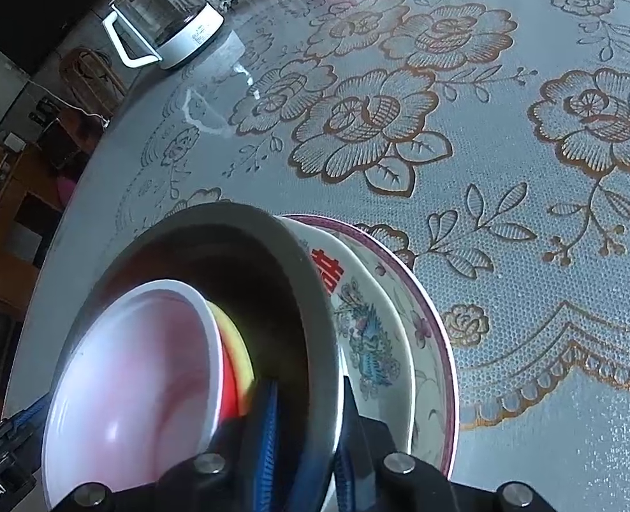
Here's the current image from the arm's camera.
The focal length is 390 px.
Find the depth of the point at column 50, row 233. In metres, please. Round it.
2.8
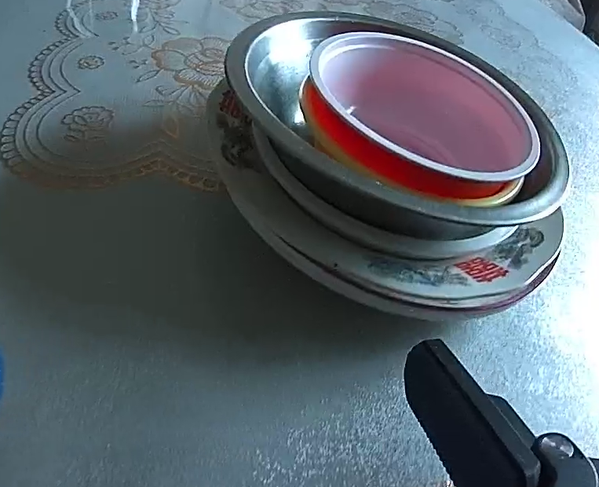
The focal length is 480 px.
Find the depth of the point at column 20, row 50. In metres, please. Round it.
0.3
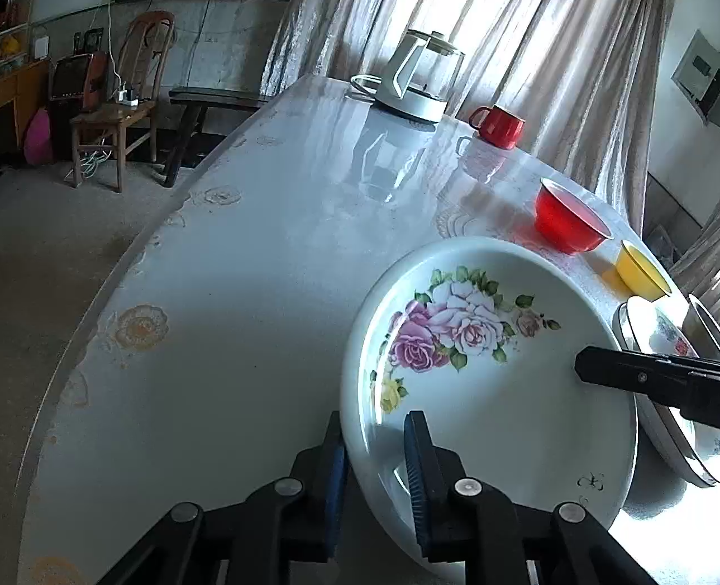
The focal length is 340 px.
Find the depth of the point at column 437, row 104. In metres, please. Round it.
0.6
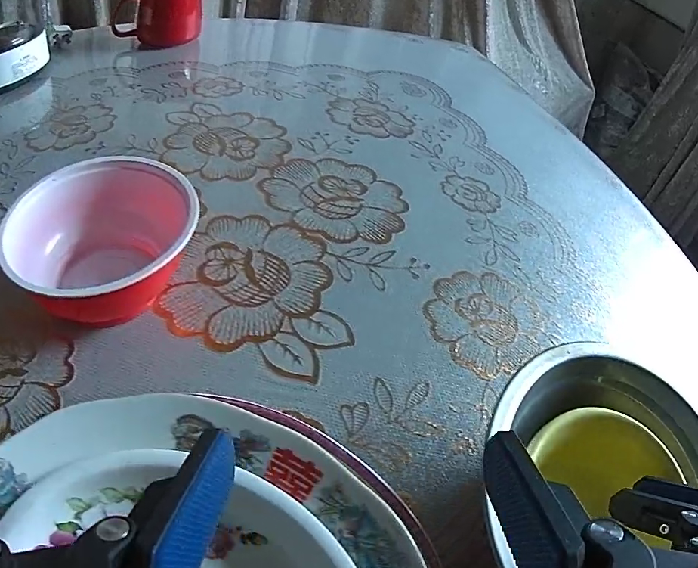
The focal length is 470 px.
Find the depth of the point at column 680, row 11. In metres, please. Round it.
1.7
